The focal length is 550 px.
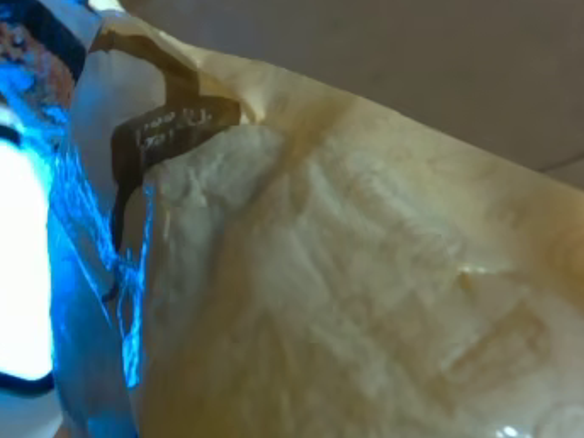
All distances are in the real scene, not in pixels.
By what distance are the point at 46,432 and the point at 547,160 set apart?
225mm

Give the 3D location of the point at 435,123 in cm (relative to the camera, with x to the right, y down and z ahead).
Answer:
(5.9, -4.0, 24.0)

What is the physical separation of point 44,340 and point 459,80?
18.9 cm

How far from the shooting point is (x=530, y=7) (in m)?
0.21

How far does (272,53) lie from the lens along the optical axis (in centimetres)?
23.4

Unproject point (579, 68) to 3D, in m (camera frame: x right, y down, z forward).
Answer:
(0.106, -0.056, 0.218)

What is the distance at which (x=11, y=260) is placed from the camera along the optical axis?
0.601 ft

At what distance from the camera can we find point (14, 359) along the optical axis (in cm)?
18.2

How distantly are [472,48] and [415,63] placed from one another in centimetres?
2.1

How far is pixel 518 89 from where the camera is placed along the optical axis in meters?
0.23

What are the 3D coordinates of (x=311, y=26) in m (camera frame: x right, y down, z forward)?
(0.007, -0.078, 0.225)

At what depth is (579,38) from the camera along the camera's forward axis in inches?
8.36

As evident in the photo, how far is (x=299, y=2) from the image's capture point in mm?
221

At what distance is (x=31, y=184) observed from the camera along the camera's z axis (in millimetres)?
190

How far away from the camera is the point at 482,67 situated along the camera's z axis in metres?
0.22
